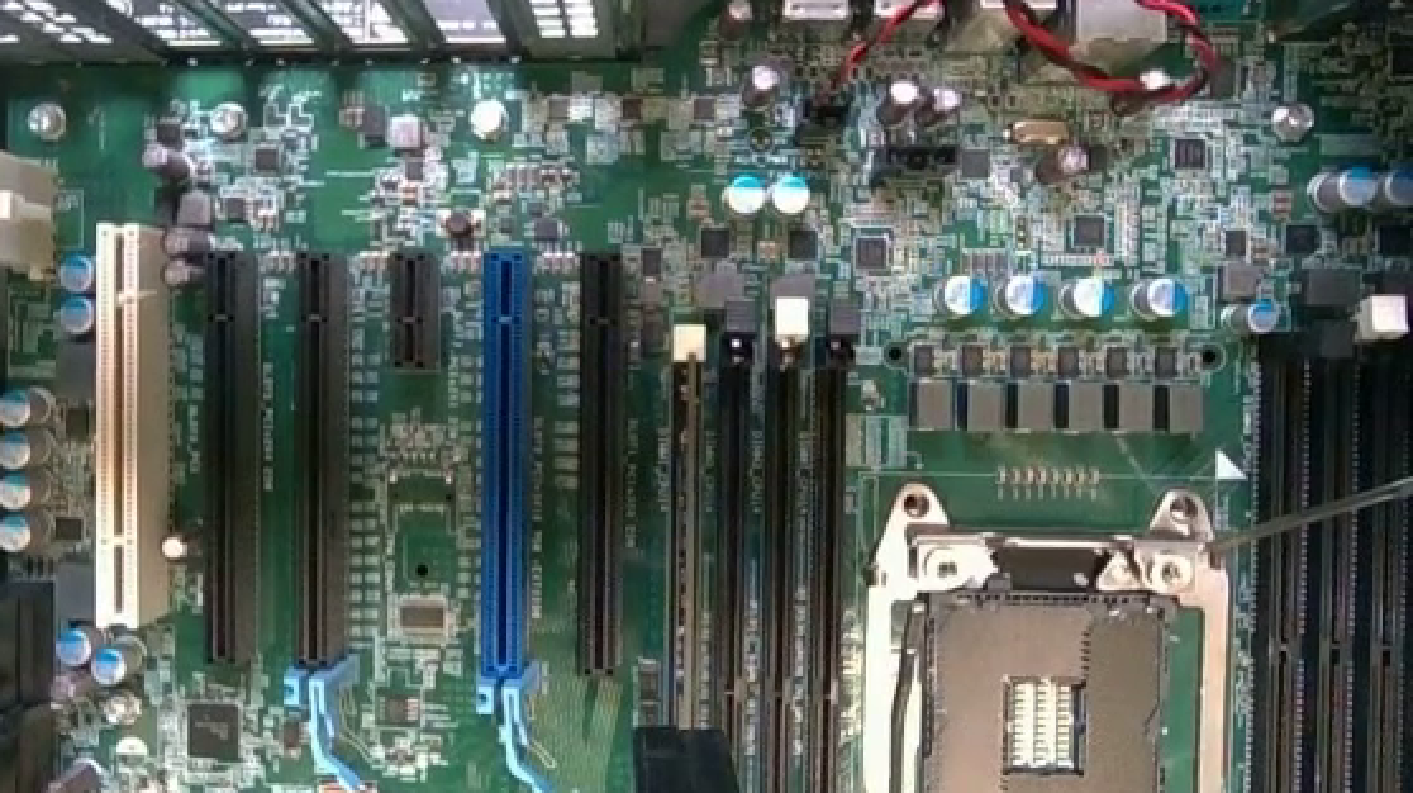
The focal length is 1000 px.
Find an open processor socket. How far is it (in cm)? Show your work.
Pixel: (1047, 700)
Opposite edges: (862, 700), (1224, 710)
Size in the image = sqrt((1224 - 862)**2 + (710 - 700)**2) = 362 px
True size ~ 7.7 cm
Depth = focal length * true size / size in the image = 1000 * 7.7 / 362 = 21.3 cm
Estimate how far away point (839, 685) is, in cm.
21.6
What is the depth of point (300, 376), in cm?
21.3
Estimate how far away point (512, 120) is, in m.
0.219
